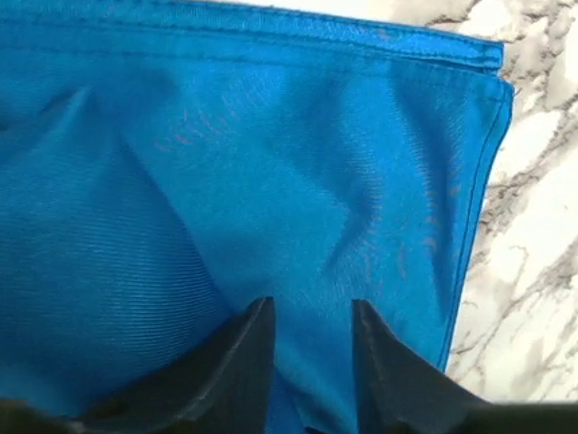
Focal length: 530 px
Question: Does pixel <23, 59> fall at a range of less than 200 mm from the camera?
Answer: yep

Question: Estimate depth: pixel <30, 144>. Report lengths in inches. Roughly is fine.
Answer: The depth is 4 in.

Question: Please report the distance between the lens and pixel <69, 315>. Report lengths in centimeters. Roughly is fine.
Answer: Around 11 cm.

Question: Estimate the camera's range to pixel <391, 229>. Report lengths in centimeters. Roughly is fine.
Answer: Maybe 18 cm.

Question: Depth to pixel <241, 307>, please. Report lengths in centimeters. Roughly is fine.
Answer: Maybe 15 cm.

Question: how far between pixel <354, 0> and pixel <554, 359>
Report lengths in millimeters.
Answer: 299 mm

